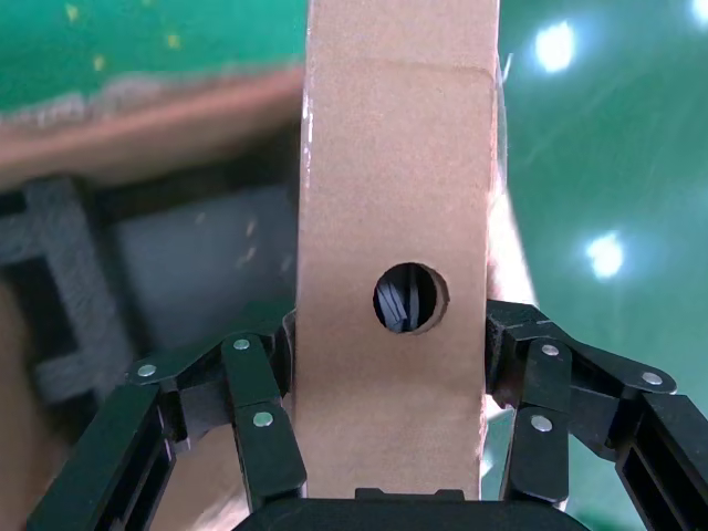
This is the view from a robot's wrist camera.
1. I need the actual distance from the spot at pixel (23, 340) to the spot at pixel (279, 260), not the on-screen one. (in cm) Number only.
27.7
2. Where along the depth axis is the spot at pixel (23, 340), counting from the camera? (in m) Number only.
0.444
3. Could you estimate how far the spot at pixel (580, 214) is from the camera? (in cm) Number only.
57.7
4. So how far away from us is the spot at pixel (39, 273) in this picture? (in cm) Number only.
43.6
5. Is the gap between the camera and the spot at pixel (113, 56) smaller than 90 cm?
yes
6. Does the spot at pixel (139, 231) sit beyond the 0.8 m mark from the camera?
no
